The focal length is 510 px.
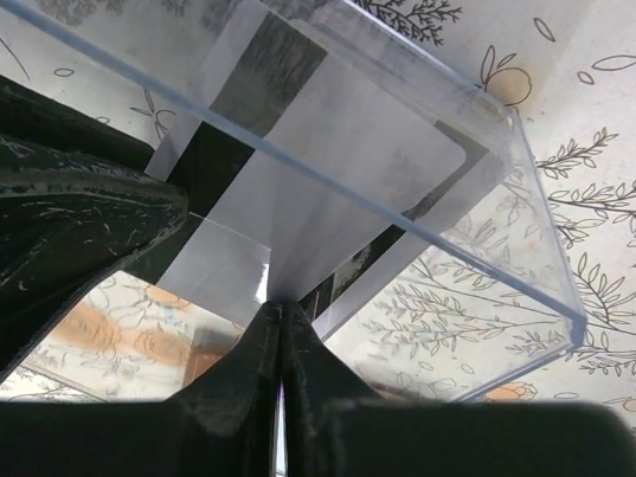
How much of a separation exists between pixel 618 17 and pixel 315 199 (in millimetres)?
74

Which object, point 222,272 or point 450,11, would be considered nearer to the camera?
point 450,11

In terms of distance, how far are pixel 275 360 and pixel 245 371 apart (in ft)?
0.037

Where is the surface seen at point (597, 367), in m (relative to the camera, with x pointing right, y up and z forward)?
(0.101, -0.047, 0.190)

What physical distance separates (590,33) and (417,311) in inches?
3.96

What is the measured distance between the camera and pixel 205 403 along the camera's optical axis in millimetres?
78

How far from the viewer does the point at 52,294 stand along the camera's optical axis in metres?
0.100

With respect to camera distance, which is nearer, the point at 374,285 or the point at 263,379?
the point at 263,379

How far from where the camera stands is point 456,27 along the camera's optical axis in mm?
114

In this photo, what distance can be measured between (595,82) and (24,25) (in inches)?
5.38

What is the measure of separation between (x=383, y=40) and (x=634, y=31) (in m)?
0.051

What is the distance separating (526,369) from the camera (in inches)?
7.35

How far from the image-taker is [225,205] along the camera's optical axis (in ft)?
0.418

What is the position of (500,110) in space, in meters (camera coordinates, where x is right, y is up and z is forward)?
(0.043, 0.030, 0.124)

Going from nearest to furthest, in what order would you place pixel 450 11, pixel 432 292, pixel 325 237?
pixel 450 11 < pixel 325 237 < pixel 432 292

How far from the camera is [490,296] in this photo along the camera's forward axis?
0.172 meters

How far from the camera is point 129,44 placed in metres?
0.124

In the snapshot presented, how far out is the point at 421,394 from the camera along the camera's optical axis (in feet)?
0.717

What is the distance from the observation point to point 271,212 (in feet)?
0.425

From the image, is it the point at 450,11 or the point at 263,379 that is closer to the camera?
the point at 263,379

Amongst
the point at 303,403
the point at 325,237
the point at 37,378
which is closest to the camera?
the point at 303,403

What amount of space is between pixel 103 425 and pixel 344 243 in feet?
0.339

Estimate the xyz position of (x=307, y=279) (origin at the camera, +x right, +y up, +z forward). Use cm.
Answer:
(-0.3, -1.2, 14.3)
